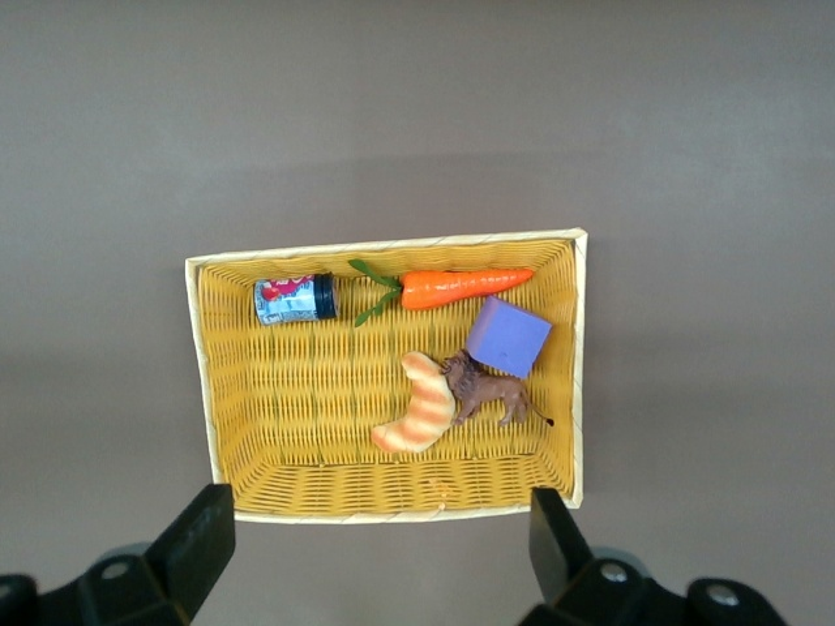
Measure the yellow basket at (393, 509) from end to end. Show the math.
Real span ≈ 37.7 cm
Opposite edges: (203, 394), (580, 369)
Span in the image = √((580 - 203)² + (394 - 369)²) = 378 px
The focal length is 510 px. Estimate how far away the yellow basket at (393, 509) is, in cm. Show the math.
Depth = focal length · real span / span in the image = 510 · 37.7 / 378 = 50.9 cm
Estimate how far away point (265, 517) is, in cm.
53.2
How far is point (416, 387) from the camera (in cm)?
54.5
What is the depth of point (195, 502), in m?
0.135
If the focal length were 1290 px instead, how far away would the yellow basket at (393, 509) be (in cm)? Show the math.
Depth = focal length · real span / span in the image = 1290 · 37.7 / 378 = 128.7 cm
